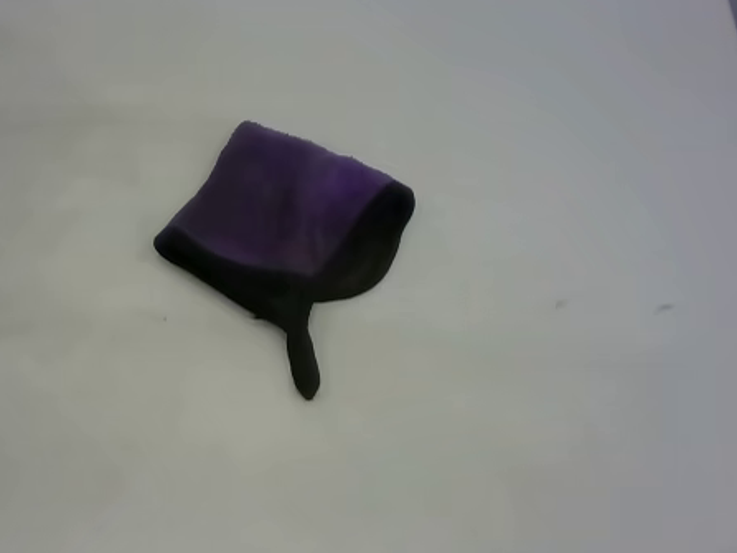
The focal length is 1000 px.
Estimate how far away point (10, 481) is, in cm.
50.3
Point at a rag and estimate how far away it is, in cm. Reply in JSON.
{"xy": [282, 223], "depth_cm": 57.6}
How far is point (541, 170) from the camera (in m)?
0.617
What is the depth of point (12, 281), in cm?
56.3
